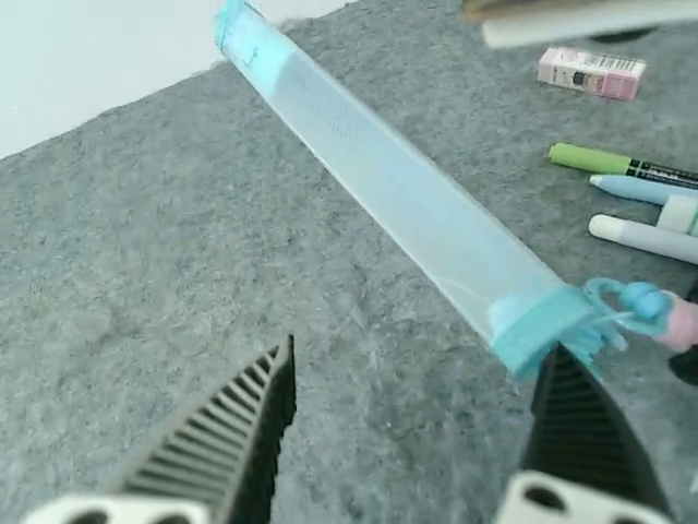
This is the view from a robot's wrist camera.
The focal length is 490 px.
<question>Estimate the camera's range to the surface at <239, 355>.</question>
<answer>28cm</answer>
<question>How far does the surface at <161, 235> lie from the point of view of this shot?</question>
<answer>35cm</answer>
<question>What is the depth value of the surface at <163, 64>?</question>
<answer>46cm</answer>
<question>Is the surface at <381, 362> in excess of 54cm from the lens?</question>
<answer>No</answer>
